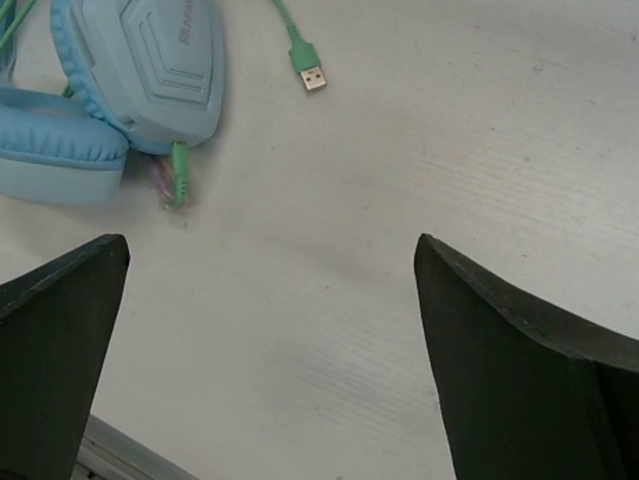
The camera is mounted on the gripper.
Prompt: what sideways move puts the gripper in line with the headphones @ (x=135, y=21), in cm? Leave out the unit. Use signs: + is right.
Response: -7.3

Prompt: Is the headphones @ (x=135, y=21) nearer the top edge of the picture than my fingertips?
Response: Yes

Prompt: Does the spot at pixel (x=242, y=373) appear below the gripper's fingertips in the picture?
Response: Yes

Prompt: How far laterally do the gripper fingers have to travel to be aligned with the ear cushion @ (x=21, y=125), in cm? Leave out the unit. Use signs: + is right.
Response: -12.3

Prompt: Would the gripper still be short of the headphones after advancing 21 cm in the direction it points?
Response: No

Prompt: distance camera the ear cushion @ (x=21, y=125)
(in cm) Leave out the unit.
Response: 25.7

